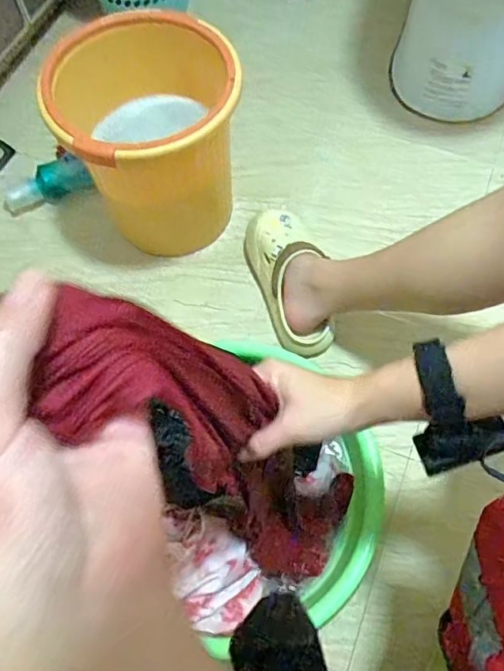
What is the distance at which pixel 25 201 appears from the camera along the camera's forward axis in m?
0.93

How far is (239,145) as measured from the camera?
3.247 ft

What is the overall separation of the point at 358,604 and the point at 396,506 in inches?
5.30

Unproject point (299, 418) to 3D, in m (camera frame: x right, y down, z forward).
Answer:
(0.036, 0.063, 0.389)

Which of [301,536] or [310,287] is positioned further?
[310,287]

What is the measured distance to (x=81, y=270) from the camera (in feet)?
2.88

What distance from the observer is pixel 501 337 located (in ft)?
1.15

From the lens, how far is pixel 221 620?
0.56 metres

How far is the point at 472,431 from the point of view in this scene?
1.250ft

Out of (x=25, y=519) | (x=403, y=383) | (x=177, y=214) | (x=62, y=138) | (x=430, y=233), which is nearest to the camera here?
(x=25, y=519)

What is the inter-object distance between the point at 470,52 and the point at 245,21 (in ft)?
1.82

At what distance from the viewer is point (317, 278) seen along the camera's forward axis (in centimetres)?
72.8

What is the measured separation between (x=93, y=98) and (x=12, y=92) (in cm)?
20.5

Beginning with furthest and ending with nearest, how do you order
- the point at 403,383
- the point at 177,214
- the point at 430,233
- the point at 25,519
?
1. the point at 177,214
2. the point at 430,233
3. the point at 403,383
4. the point at 25,519

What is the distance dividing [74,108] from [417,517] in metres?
0.84

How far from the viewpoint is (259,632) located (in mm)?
193

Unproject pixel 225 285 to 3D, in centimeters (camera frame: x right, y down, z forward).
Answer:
(-4.3, -8.3, 86.9)

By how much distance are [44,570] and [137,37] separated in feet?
2.63

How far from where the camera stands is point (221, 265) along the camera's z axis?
886 mm

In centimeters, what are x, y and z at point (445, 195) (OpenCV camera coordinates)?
(35.0, -25.2, 94.1)

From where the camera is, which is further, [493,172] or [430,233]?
[493,172]

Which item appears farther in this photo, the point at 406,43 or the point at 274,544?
the point at 406,43

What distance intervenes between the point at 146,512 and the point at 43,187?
872 mm
